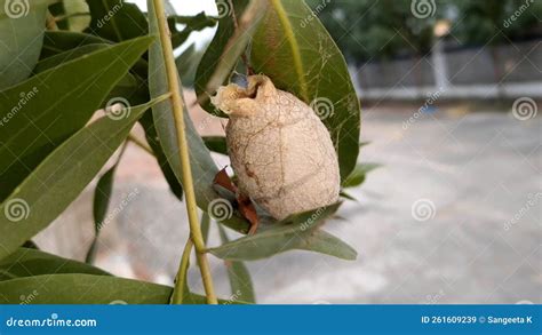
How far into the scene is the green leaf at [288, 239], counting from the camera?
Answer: ~36.2 cm
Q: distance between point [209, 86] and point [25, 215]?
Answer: ~9.9 cm
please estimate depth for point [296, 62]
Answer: ~40.9 cm
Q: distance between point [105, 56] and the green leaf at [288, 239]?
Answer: ~8.7 cm
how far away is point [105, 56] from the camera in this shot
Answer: ~37.8 cm
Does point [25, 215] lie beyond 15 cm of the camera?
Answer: yep
